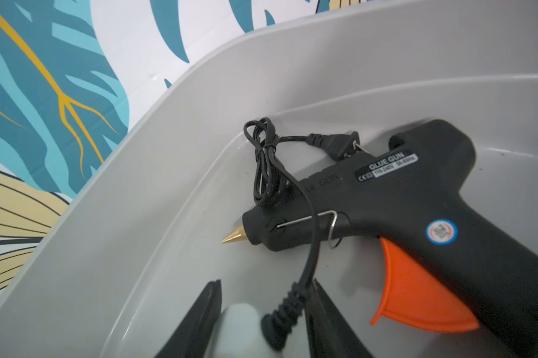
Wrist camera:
Is it true or false that the pale glue gun at pixel (238,323) lies on the side of the black glue gun at pixel (398,197) opposite the left?
[1] true
[2] false
-> [2] false
If this photo is mirrored horizontally, which side of the pale glue gun at pixel (238,323) will the black glue gun at pixel (398,197) be on, right or left?
[1] left
[2] right
-> [1] left
If a loop walks image rows from top to bottom, which of the pale glue gun at pixel (238,323) or the black glue gun at pixel (398,197) does it hit first?
[1] the pale glue gun
[2] the black glue gun
-> [2] the black glue gun
